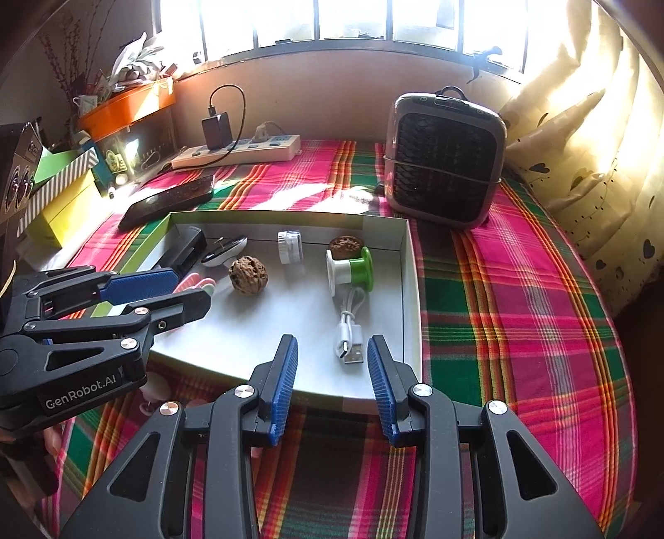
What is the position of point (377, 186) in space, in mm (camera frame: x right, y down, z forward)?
(59, -116, 304)

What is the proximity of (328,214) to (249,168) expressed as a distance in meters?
0.242

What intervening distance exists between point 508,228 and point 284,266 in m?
0.270

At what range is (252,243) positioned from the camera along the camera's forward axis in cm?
23.7

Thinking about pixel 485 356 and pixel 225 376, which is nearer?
pixel 225 376

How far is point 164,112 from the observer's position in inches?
16.86

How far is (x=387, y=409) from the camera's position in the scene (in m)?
0.075

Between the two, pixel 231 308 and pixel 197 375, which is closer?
pixel 197 375

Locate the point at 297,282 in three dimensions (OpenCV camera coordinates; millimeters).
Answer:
(-26, 3, 204)

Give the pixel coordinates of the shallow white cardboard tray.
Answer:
(411, 290)

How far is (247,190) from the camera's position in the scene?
0.312 m

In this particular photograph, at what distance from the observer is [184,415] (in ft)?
0.216

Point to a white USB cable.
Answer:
(350,332)

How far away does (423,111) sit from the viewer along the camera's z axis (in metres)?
0.179

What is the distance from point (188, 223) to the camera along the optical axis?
23.6 centimetres

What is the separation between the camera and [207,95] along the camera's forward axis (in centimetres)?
44.0

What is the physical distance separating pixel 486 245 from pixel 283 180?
268 millimetres

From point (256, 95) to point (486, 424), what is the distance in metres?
0.618

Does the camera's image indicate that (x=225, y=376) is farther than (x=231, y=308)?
No
